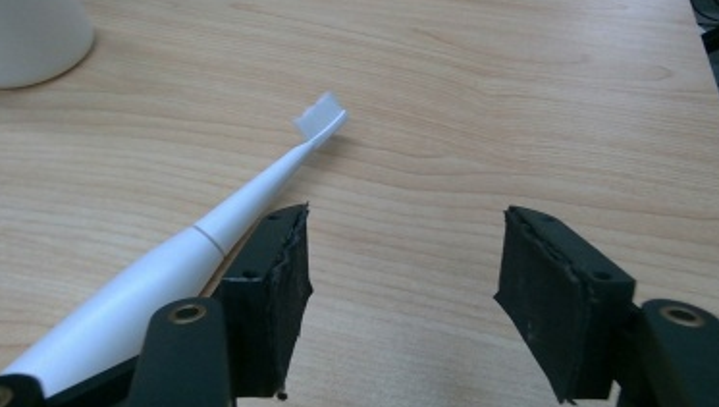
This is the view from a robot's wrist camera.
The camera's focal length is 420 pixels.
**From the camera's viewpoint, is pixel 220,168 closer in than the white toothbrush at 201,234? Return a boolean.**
False

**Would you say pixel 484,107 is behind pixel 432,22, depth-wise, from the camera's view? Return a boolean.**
False

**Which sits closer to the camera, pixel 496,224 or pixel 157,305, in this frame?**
Pixel 157,305

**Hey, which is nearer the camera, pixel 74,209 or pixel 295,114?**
Pixel 74,209

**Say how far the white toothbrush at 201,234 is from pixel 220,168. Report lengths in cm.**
Approx. 4.6 centimetres

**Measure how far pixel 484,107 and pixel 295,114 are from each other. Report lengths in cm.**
Approx. 9.3 centimetres

